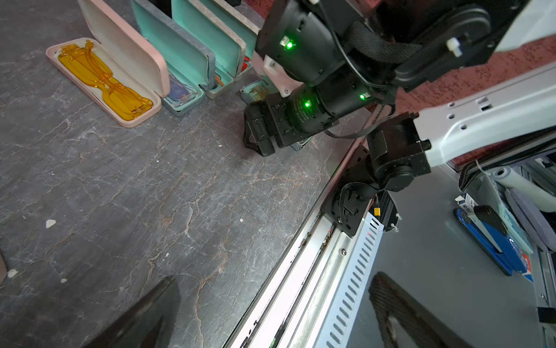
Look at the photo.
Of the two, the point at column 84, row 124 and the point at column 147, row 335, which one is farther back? The point at column 84, row 124.
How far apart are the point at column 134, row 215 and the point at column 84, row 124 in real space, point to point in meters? 0.149m.
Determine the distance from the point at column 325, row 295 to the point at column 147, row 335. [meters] 0.271m.
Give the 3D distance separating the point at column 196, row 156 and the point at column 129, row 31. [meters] 0.178m.
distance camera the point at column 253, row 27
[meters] 0.374m.
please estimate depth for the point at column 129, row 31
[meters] 0.264m.
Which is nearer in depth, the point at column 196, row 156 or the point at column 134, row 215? The point at column 134, row 215.
